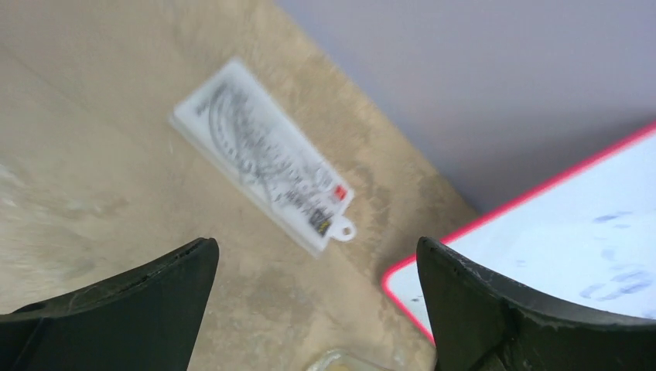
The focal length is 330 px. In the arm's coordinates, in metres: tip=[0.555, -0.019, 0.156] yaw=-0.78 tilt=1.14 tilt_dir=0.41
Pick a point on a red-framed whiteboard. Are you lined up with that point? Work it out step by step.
Red-framed whiteboard: pixel (565, 239)
Spot straight below the gripper: (206, 243)
Gap right in the picture ≈ 0.282 m
Gap up in the picture ≈ 0.006 m
Picture right, in the arm's axes = (cos(yaw), sin(yaw)) = (cos(-0.78), sin(-0.78)) = (0.711, -0.703)
Picture up, in the arm's axes = (-sin(yaw), cos(yaw)) = (0.703, 0.711)
Move = gap right × picture right + gap up × picture up = 0.282 × (0.711, -0.703) + 0.006 × (0.703, 0.711) = (0.205, -0.194) m
Goal = tip + move = (0.555, -0.019) + (0.205, -0.194) = (0.760, -0.213) m
Length of the move = √(0.205² + (-0.194)²) = 0.282 m
Lined up (within 0.02 m)? 0.282 ≥ 0.02, so no
